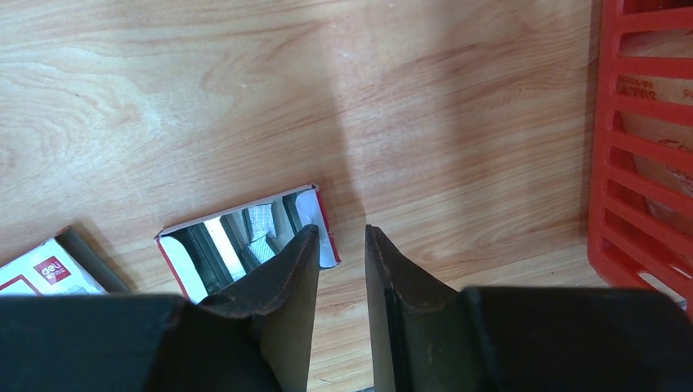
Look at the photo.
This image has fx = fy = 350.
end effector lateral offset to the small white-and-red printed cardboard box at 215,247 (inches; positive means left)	+2.0
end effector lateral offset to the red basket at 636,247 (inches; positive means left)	-4.8
